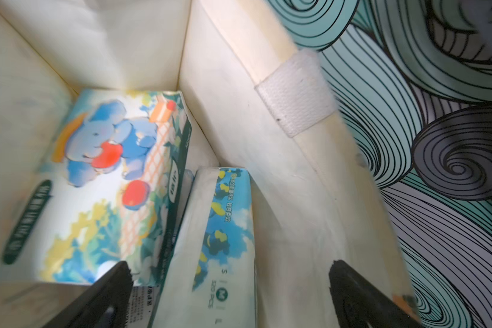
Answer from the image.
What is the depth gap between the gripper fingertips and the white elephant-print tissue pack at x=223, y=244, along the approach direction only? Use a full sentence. Along the tool axis, the white elephant-print tissue pack at x=223, y=244 sits beyond the tool tip by 3.1 centimeters.
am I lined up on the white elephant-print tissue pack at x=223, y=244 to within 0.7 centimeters No.
